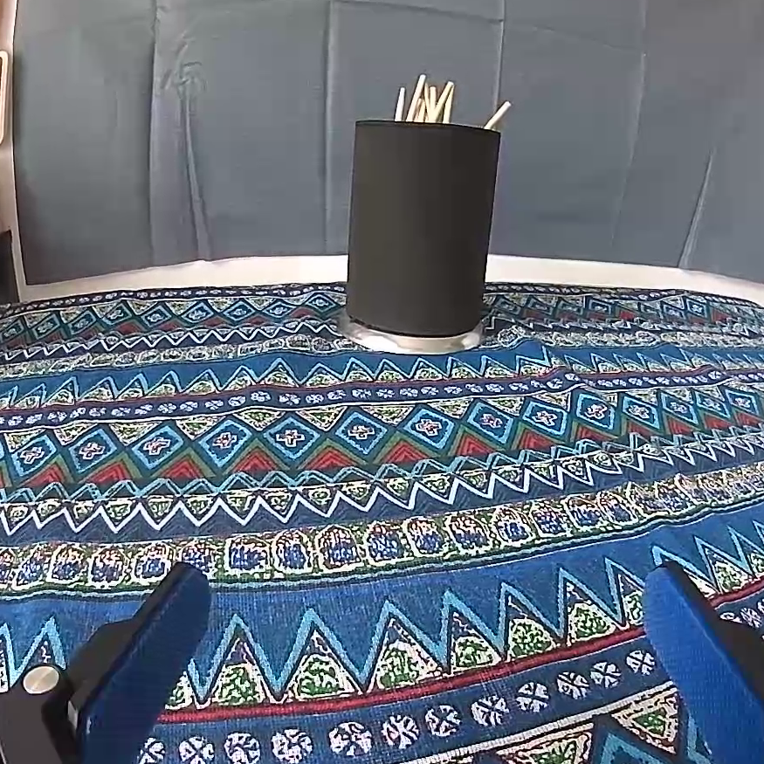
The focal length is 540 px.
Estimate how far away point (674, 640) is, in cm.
9.2
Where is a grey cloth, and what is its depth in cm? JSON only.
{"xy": [218, 10], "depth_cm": 42.8}
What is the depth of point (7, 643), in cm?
13.5
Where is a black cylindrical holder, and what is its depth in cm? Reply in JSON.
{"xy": [423, 180], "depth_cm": 33.3}
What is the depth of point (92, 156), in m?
0.47
